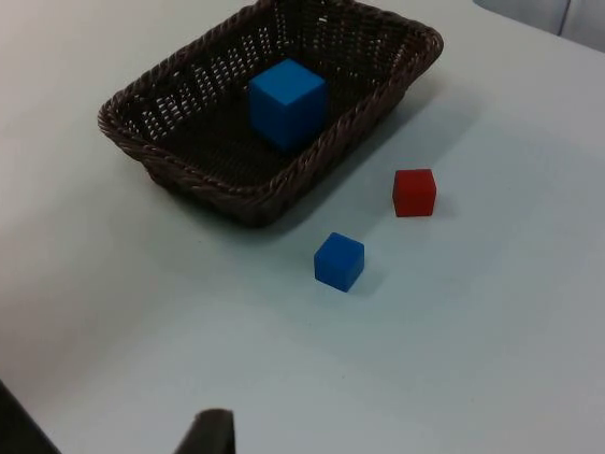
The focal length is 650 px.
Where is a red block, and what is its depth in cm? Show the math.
Position in the image: (413, 194)
Edge pixels: (414, 169), (414, 216)
Span in pixels = 216 − 169 = 47 px
True span ≈ 3.9 cm
Depth = focal length × true span / span in pixels = 650 × 3.9 / 47 = 53.9 cm
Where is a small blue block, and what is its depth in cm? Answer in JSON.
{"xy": [337, 263], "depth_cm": 48.5}
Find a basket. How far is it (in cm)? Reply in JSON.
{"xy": [198, 182], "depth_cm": 50.0}
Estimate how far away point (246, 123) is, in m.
0.632
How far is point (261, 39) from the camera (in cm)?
66.8
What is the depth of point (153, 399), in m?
0.446
